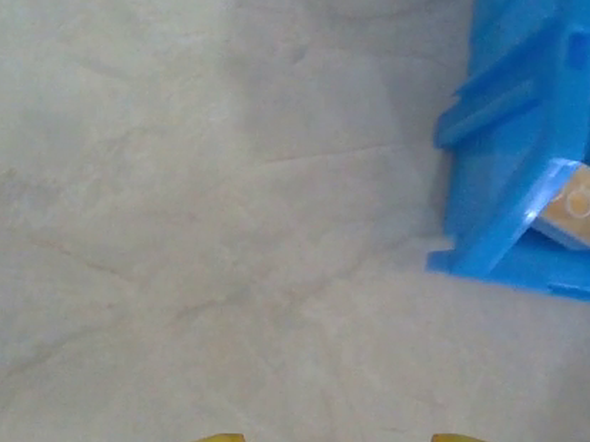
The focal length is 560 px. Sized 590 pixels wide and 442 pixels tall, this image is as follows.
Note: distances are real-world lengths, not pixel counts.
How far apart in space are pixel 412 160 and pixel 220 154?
0.089 metres

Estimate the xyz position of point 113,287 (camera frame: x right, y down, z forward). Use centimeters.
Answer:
(-7.8, 2.9, 24.5)

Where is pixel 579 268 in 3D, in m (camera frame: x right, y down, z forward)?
(0.110, 0.018, 0.208)

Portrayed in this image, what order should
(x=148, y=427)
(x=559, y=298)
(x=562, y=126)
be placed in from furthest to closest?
(x=559, y=298) → (x=148, y=427) → (x=562, y=126)

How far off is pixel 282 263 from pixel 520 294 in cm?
11.7

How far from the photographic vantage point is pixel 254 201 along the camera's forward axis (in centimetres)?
25.4

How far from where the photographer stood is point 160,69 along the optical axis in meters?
0.254

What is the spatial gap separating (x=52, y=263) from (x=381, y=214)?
5.73 inches

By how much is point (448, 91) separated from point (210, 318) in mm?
153

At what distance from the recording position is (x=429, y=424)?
255mm

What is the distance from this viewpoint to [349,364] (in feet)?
0.831

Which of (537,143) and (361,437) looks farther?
(361,437)

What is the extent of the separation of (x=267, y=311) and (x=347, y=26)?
13.6 centimetres

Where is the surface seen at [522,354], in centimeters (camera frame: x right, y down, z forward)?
(11.1, 6.5, 26.2)

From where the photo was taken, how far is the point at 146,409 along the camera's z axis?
0.243 m

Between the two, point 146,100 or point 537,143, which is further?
point 146,100

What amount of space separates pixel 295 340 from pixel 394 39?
147mm

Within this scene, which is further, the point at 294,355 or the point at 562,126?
the point at 294,355

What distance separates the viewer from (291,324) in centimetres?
25.2

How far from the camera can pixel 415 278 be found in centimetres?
25.9

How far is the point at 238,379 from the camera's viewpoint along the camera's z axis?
248 mm

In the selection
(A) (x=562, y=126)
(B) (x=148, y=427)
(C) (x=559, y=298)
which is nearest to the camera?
(A) (x=562, y=126)

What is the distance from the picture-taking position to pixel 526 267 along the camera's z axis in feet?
0.668
